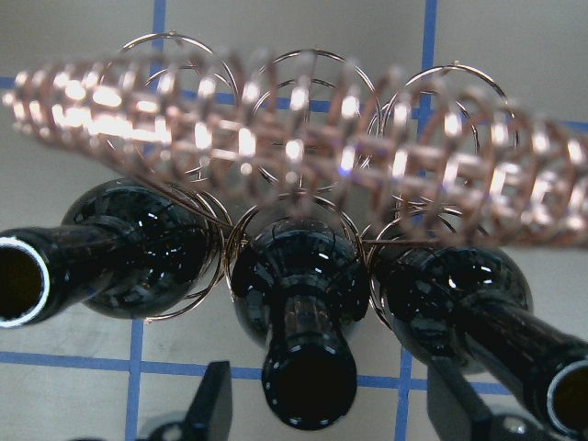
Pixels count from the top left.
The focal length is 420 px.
[request] What is the fingertip distance to the bottle at (127,252)?
[reply] roughly 3.6 inches
